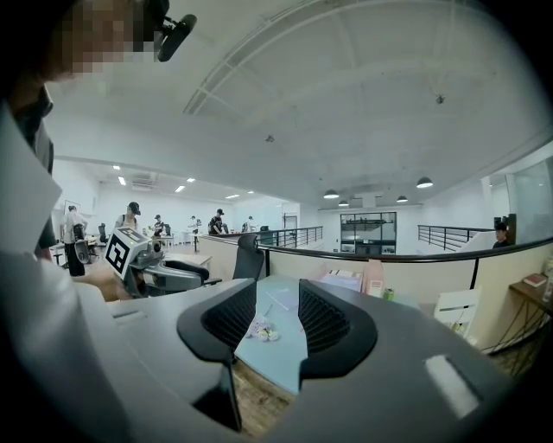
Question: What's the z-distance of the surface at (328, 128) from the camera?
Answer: The camera is 9.0 ft from the surface at (328, 128).

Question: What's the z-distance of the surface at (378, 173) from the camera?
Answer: The camera is 14.4 ft from the surface at (378, 173).

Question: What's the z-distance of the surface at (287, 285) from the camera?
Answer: The camera is 3.3 ft from the surface at (287, 285).

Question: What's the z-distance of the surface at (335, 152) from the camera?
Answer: The camera is 12.0 ft from the surface at (335, 152).

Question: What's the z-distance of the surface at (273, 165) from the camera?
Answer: The camera is 12.3 ft from the surface at (273, 165).

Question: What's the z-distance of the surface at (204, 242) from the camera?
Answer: The camera is 6.9 ft from the surface at (204, 242).

